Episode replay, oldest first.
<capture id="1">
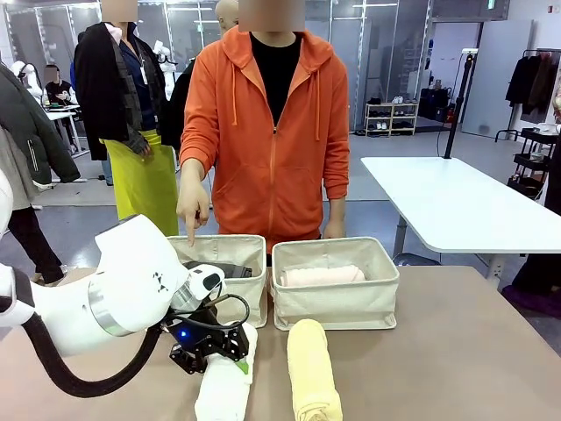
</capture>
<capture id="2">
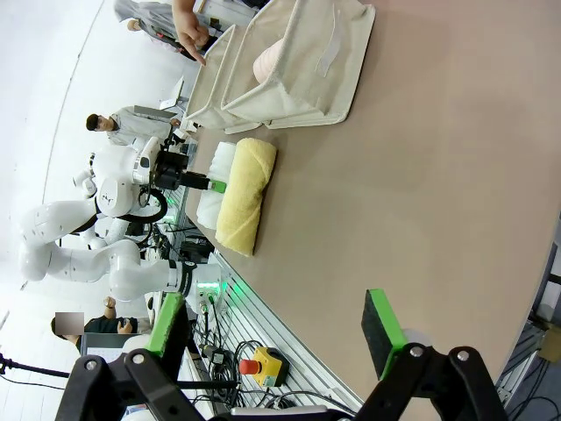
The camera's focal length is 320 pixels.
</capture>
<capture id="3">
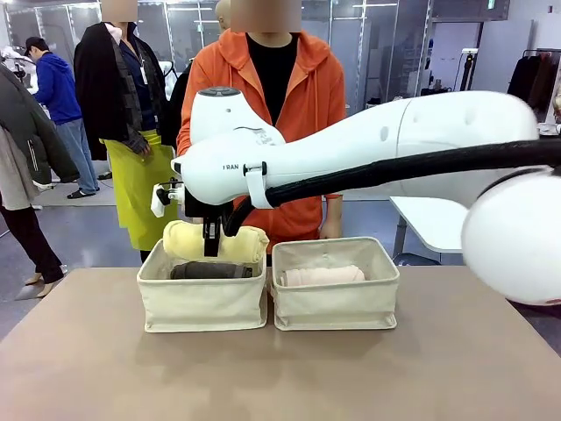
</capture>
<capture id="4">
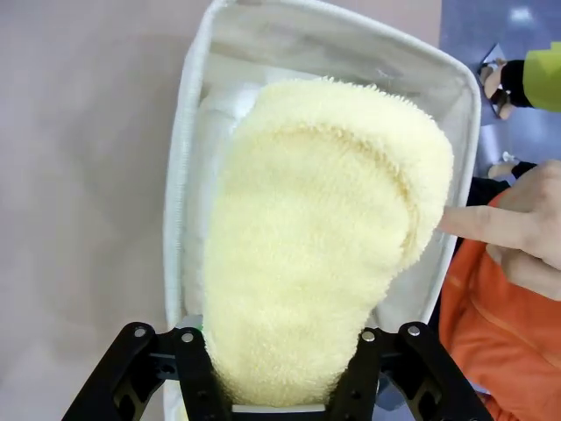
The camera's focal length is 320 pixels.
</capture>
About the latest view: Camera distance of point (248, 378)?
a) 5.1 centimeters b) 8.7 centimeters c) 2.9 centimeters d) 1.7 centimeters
b
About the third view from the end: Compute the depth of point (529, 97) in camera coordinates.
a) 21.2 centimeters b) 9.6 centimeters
a
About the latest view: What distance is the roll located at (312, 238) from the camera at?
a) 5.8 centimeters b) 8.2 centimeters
b
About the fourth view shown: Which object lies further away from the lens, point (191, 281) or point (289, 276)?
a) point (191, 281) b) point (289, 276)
a
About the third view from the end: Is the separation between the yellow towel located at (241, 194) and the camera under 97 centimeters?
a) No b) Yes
b
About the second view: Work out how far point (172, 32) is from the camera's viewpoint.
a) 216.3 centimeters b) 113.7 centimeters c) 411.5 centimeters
a
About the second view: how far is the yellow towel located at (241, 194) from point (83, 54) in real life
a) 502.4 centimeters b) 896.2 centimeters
a
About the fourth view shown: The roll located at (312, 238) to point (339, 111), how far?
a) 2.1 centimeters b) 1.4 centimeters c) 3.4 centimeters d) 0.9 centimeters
c
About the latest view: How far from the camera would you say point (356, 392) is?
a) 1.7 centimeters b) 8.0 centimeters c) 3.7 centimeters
b
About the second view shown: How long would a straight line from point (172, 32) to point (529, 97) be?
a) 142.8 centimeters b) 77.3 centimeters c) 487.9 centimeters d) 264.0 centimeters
d
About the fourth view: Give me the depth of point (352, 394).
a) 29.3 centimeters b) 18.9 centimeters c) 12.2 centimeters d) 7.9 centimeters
d
